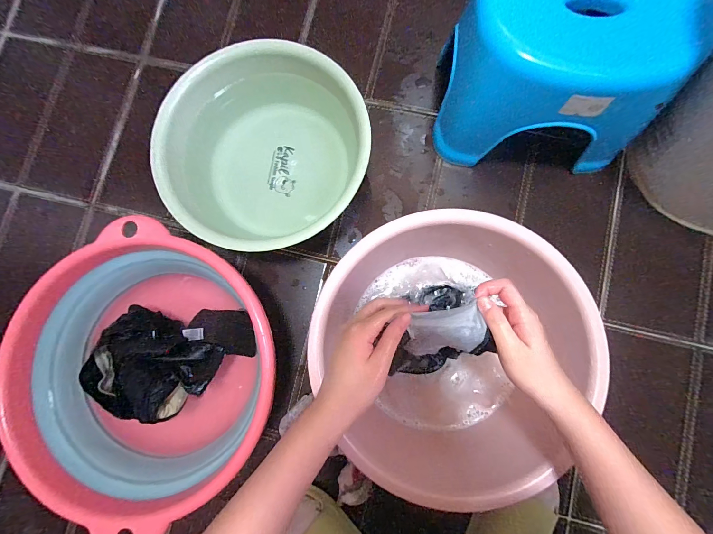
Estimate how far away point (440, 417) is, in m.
0.37
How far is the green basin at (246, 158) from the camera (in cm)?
49.5
